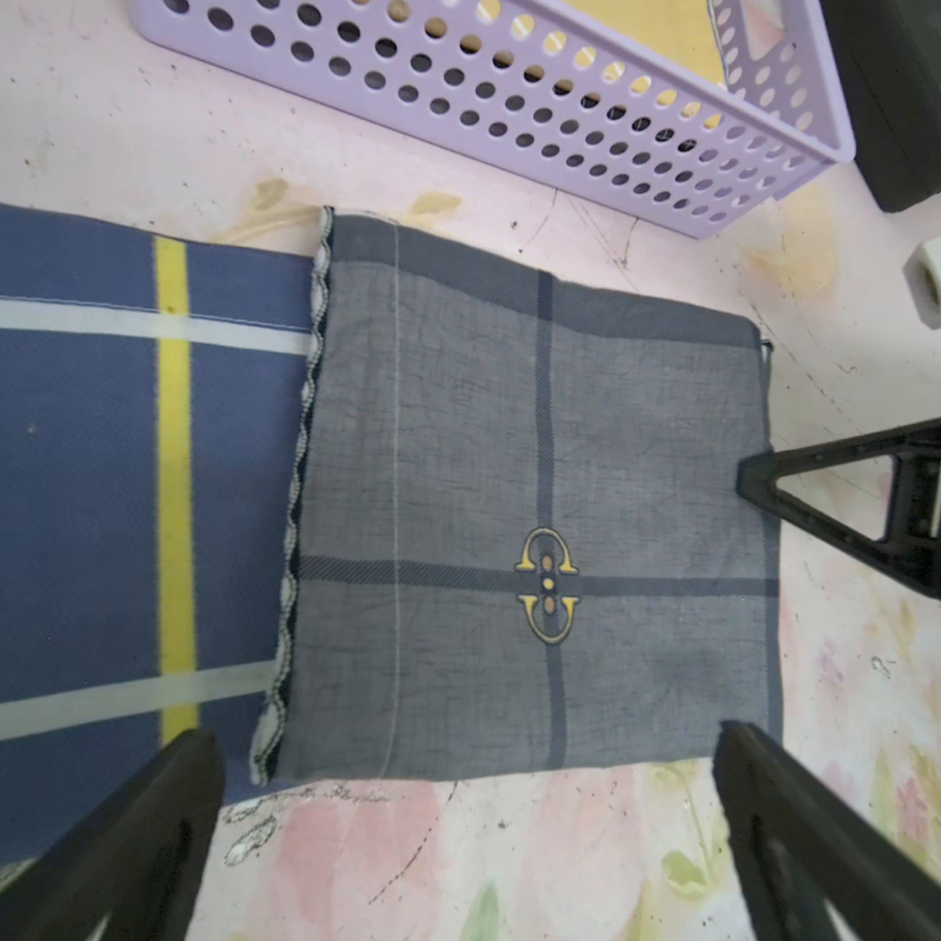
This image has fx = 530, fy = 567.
The left-right offset of the blue cloth located at (11, 488) with respect to the end effector is 5 inches left.
For the fingertips to be even with the small yellow emblem located at (546, 585), the arm must advance 4 inches.
Looking through the camera, the blue cloth located at (11, 488) is about 6 inches away.
